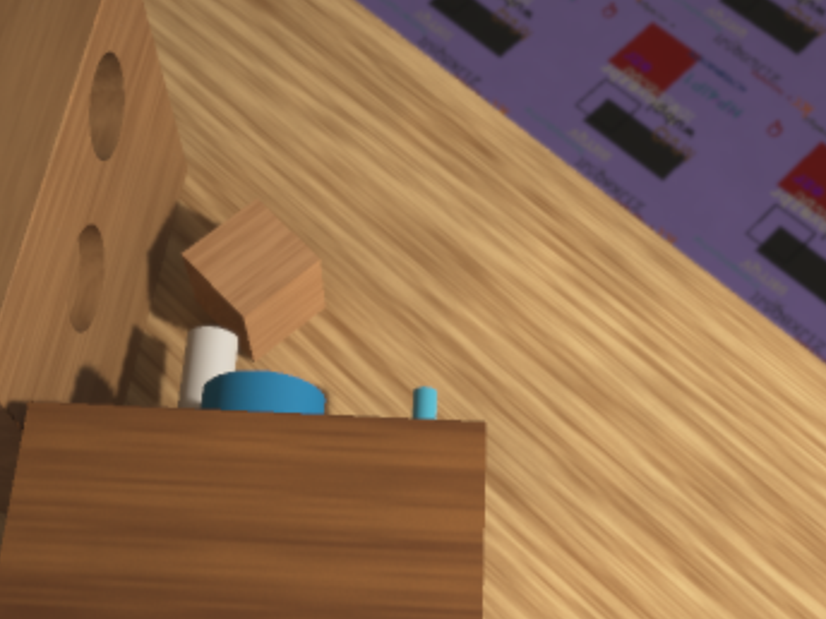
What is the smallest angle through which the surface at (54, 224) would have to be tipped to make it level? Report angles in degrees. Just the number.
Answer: 90
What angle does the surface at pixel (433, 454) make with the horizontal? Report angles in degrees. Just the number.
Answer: 0
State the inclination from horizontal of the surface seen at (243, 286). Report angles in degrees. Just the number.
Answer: 0
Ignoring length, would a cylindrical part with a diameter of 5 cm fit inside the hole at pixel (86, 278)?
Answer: no
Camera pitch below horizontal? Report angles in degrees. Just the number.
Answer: 61
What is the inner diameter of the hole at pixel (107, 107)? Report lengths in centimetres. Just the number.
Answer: 3
